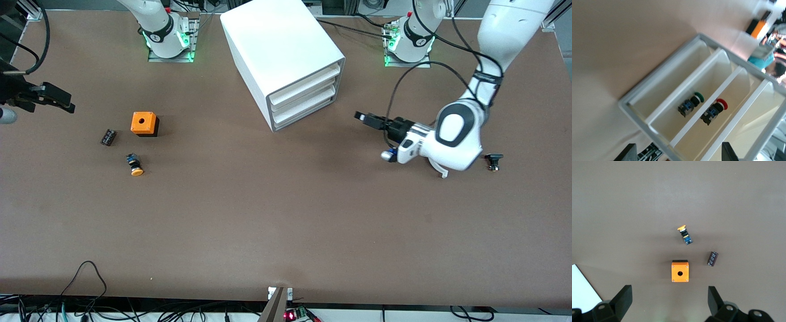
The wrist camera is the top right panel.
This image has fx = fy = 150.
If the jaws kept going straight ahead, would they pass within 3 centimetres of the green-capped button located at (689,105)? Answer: yes
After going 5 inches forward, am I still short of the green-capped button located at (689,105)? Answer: yes
